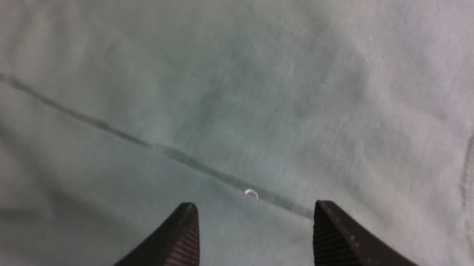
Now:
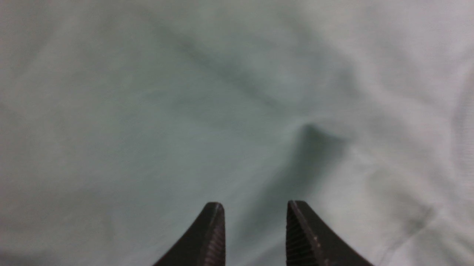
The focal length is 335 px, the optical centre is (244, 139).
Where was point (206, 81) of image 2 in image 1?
[193, 69]
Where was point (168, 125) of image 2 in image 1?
[147, 112]
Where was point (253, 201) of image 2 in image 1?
[229, 206]
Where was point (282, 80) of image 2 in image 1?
[278, 77]
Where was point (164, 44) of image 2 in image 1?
[153, 23]
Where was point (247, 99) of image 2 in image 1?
[237, 93]
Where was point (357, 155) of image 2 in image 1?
[351, 169]
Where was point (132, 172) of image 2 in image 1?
[101, 159]
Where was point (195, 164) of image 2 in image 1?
[171, 158]
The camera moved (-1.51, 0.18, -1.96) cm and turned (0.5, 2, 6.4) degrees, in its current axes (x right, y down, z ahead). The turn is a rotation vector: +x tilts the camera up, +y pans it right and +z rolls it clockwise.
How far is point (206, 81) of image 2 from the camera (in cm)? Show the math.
Match in image 1: (193, 69)
Lens distortion: small
Corrected for the turn = (193, 69) rotated by (-0.5, -2, -6.4) degrees = (174, 78)
Disparity in x = 174 - 206 = -32 px
Pixels from centre = 174 - 244 = -70 px
Depth = (focal length × move right - pixels from centre × move ahead) / disparity = (335 × (-1.51) - (-70) × (-1.96)) / (-32) = (-505.85 - 137.2) / (-32) = -643.05 / (-32) = 20.1 cm
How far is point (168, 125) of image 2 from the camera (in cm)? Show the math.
Match in image 1: (147, 112)
Lens distortion: small
Corrected for the turn = (147, 112) rotated by (-0.5, -2, -6.4) degrees = (132, 126)
Disparity in x = 132 - 168 = -36 px
Pixels from centre = 132 - 244 = -112 px
Depth = (focal length × move right - pixels from centre × move ahead) / disparity = (335 × (-1.51) - (-112) × (-1.96)) / (-36) = (-505.85 - 219.52) / (-36) = -725.37 / (-36) = 20.1 cm
